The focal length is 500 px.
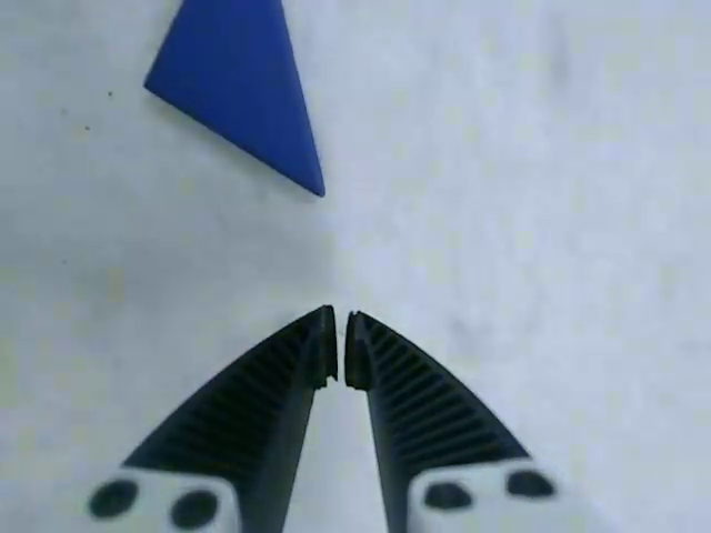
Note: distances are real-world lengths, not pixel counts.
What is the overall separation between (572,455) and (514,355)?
0.123 feet

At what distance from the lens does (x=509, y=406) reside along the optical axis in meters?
0.144

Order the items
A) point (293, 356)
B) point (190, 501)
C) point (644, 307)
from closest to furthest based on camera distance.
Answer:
point (190, 501)
point (293, 356)
point (644, 307)

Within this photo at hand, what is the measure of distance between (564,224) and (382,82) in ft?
0.190

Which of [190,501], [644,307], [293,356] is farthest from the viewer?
[644,307]

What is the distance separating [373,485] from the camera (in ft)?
0.504

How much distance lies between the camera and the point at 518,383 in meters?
0.142

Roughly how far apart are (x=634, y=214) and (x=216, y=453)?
0.111m

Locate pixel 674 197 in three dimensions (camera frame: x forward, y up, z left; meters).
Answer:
(0.125, 0.017, -0.076)

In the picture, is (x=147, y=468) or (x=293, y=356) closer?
(x=147, y=468)

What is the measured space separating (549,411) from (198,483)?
103 millimetres

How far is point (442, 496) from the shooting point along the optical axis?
0.075m

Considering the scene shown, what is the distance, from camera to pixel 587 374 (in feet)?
0.460

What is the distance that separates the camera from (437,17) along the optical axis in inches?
4.54

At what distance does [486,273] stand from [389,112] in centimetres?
4.9

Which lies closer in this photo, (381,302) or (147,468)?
(147,468)

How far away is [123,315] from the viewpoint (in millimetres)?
140

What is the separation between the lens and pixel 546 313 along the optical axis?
136 millimetres

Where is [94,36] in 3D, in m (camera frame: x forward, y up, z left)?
(0.119, 0.055, 0.065)

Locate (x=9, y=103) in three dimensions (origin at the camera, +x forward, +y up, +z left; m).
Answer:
(0.124, 0.041, 0.090)

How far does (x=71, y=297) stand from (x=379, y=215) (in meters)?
0.088

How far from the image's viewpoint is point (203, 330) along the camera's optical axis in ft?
0.461
